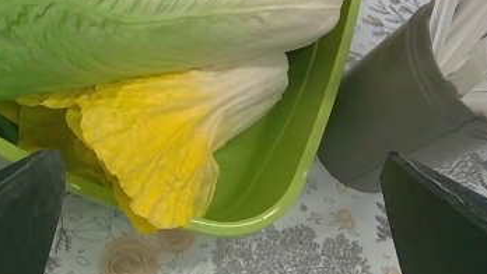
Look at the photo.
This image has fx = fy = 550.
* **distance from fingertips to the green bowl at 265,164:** 264 millimetres
